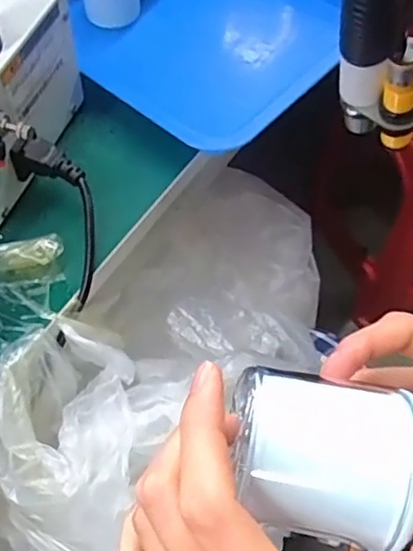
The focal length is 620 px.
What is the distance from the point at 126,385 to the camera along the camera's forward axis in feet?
1.45

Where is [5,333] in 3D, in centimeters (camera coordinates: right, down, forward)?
(-13.9, 4.0, 42.4)

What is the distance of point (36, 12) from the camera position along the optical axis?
44.1cm

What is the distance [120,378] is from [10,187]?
0.17 meters

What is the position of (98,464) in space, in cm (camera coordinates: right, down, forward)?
(-7.4, 13.0, 41.4)

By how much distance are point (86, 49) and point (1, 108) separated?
0.687ft

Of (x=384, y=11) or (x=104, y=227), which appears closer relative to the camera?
(x=384, y=11)

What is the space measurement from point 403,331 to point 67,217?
1.008 feet

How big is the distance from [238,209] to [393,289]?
0.56 m

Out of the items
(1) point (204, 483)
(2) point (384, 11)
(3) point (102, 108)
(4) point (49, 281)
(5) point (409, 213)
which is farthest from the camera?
(5) point (409, 213)

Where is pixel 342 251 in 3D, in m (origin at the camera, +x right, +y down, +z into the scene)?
(0.255, -0.043, 1.177)

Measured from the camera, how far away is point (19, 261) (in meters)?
0.44

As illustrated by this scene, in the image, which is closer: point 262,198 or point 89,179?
point 89,179

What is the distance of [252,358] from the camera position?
47.0 cm

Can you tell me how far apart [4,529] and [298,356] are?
11.80 inches

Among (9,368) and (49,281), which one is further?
(49,281)

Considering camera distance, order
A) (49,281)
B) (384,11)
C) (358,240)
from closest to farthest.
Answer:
(384,11) < (49,281) < (358,240)

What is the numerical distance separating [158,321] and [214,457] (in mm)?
422

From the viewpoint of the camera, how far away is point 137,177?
1.655 feet

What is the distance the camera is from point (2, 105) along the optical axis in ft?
1.38

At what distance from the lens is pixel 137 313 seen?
58.3 cm

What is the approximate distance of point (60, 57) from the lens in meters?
0.48

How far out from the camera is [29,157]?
1.485ft
